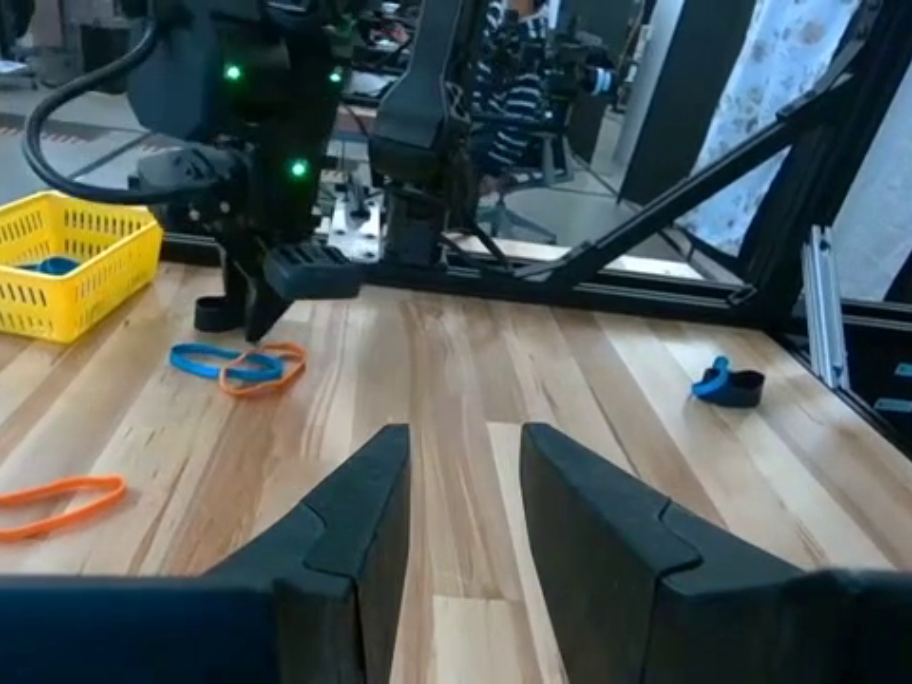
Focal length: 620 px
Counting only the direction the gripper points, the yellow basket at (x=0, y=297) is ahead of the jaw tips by 11.3 in.
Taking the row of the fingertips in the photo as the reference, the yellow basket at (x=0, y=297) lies above it.
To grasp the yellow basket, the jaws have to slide left.
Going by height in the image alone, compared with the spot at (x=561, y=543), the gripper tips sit higher.
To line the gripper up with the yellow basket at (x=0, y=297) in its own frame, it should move 11.1 in left and 2.0 in down.
